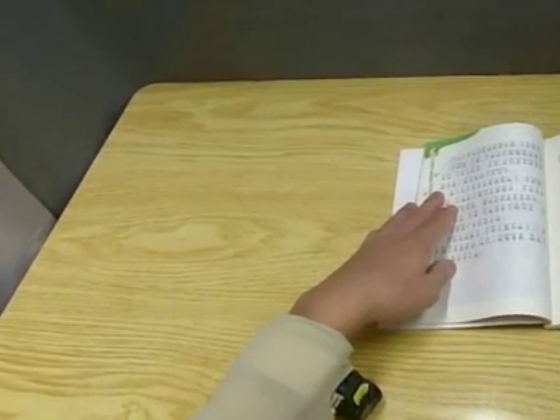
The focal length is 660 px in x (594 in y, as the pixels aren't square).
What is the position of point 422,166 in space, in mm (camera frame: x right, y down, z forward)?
(134, -44, 619)

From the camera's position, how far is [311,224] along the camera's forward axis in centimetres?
62.4

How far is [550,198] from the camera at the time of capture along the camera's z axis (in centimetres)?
53.1

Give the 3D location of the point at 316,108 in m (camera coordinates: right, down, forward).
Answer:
(0.038, -0.122, 0.721)

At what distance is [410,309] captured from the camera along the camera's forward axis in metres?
0.47

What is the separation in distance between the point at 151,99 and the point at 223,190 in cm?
20.3

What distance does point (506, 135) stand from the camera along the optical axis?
56.8cm

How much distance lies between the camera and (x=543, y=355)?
1.535ft

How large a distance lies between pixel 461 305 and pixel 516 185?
12.2 cm

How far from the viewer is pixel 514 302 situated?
0.49m

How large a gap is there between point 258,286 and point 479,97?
30.6 centimetres

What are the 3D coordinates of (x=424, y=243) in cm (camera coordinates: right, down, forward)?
(11.1, 3.0, 50.6)

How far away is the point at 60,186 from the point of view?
29.22 inches

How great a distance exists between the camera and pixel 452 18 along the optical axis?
60.7 cm

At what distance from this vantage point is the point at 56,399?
0.60 m

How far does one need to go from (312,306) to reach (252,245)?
0.18 metres

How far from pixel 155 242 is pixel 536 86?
0.42 m
